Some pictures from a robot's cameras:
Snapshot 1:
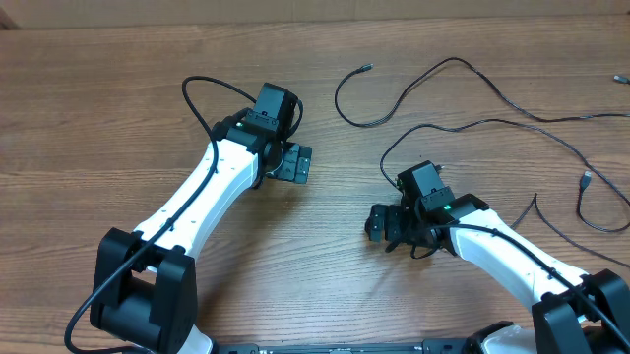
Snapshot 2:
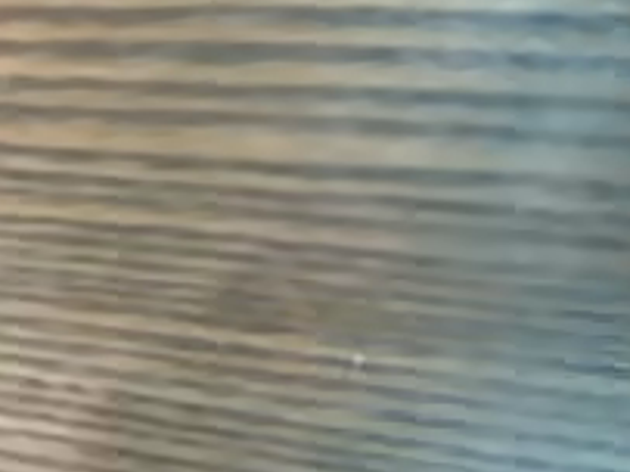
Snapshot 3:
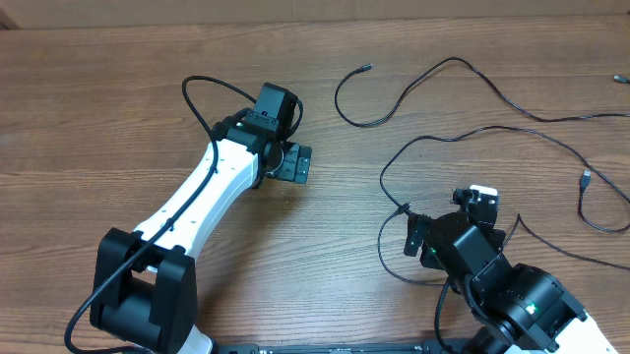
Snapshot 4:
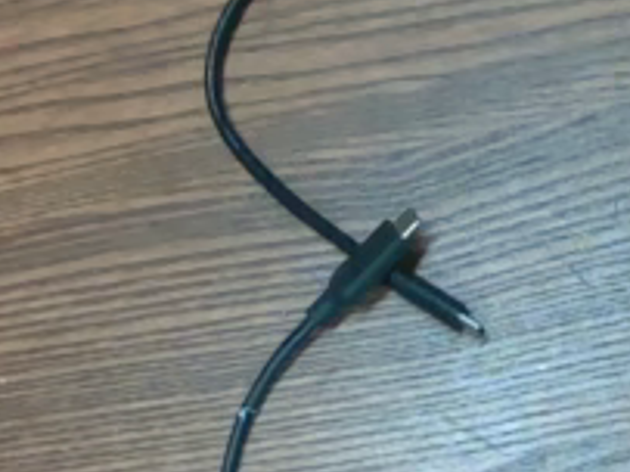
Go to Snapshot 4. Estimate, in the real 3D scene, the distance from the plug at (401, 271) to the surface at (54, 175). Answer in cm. 11.5 cm
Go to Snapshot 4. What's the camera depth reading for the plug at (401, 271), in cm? 28.2 cm
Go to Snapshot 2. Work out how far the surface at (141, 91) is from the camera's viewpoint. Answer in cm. 11.5 cm
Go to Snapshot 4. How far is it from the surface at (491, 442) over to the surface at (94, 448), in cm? 11.3 cm
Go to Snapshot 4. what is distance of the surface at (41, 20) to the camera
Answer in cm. 33.5 cm
